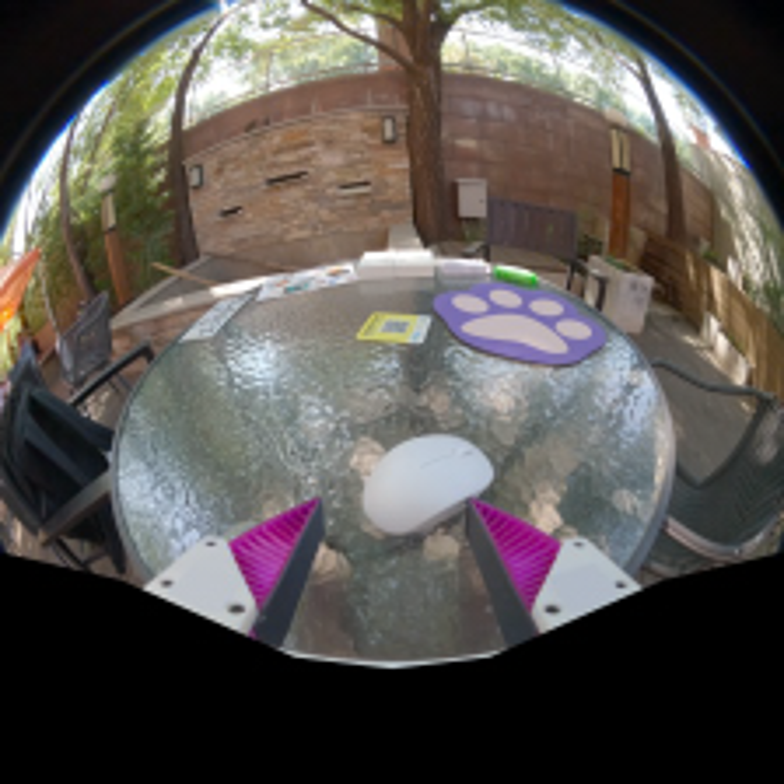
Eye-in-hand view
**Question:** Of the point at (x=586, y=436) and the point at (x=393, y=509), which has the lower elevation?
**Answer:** point at (x=586, y=436)

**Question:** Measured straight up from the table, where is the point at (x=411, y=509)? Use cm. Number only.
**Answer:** 2.8

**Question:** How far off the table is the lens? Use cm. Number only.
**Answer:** 19.3

